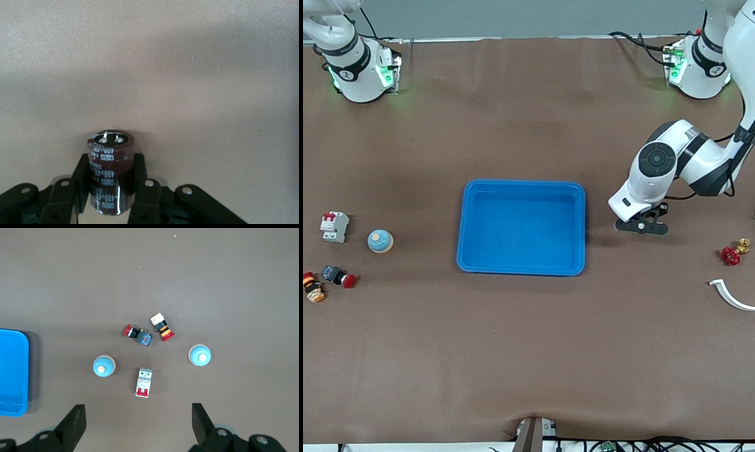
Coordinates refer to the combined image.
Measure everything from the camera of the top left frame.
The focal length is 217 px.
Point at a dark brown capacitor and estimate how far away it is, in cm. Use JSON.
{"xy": [108, 171], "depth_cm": 12.2}
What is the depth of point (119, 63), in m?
0.144
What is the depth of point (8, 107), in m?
0.161
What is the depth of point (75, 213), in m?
0.108
